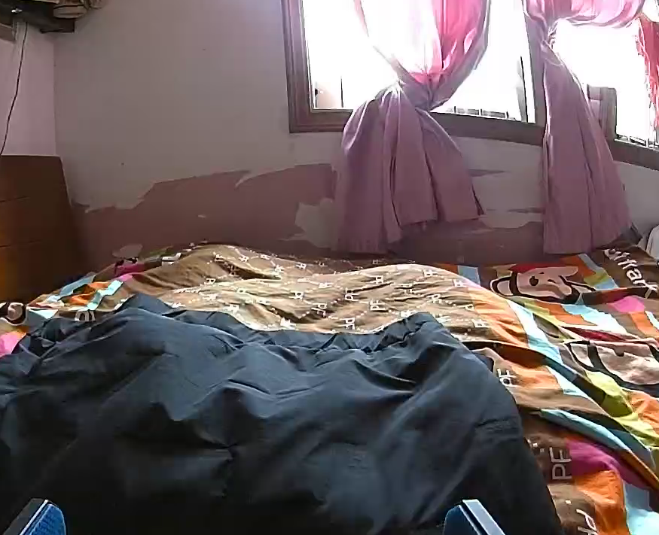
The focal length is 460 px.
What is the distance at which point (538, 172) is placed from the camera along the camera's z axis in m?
1.513

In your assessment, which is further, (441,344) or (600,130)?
(600,130)

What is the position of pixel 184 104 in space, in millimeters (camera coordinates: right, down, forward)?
(-499, -622, 1577)

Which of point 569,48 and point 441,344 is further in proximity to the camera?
point 569,48

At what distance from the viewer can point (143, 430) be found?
283 millimetres

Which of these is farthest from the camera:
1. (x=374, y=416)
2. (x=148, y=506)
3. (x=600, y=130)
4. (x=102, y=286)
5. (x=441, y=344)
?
(x=600, y=130)

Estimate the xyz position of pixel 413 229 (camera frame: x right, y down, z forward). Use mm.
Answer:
(279, -131, 1536)

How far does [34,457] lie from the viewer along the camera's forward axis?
0.892ft

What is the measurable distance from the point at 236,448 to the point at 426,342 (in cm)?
21.2

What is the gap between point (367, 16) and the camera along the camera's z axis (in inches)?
55.79

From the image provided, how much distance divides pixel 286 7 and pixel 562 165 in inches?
42.59

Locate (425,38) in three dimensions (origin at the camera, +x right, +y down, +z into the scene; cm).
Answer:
(34.9, -79.6, 143.5)

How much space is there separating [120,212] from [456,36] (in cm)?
138.5

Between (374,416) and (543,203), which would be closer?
(374,416)

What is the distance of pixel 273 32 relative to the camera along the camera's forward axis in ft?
4.991

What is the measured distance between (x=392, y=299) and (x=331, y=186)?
0.820 metres

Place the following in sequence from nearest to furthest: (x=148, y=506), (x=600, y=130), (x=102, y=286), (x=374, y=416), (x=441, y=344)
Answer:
(x=148, y=506), (x=374, y=416), (x=441, y=344), (x=102, y=286), (x=600, y=130)

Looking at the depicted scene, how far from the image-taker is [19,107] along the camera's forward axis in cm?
134.4

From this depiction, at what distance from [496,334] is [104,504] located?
22.43 inches

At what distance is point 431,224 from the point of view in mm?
1540

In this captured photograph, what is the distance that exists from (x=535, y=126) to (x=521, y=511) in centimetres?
155.0

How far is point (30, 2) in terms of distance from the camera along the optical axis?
4.015 feet

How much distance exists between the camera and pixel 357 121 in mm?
1512
